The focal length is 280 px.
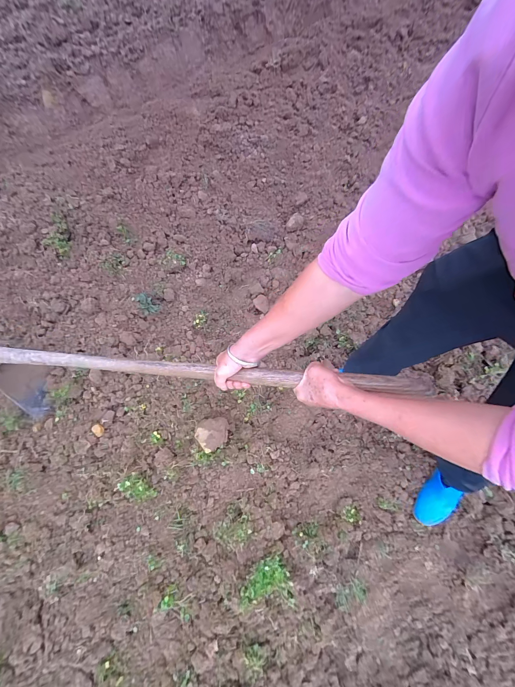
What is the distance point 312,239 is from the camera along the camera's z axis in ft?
3.713

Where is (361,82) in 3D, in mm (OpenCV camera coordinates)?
(521, -1309, 1395)

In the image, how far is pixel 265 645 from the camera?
793mm

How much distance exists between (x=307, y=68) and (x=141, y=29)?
0.899 metres

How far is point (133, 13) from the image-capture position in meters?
1.520

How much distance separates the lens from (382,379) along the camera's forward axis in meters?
0.395

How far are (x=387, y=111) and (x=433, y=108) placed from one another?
158.2 cm

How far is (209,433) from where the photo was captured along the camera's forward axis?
0.862 metres

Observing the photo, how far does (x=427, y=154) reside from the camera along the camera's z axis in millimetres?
195

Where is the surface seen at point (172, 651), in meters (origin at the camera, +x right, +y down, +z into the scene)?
(-0.236, 0.852, 0.769)

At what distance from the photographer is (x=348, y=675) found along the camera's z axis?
0.789 metres

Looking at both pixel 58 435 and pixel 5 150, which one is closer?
pixel 58 435

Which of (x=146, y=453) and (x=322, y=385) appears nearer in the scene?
(x=322, y=385)

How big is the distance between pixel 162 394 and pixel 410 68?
6.549ft

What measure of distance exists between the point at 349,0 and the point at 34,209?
7.636 feet

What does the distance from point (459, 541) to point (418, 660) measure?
0.336m

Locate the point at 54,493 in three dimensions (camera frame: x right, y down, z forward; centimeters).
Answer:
(-63.6, 47.0, 86.9)

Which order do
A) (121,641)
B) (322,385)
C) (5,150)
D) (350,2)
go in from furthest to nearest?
(350,2)
(5,150)
(121,641)
(322,385)

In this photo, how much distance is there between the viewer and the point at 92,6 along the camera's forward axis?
56.94 inches

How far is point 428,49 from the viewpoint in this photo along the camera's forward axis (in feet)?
4.838

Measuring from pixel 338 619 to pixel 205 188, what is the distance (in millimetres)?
1564

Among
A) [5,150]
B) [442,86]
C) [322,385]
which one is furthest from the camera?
[5,150]

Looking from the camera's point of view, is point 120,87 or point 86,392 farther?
point 120,87
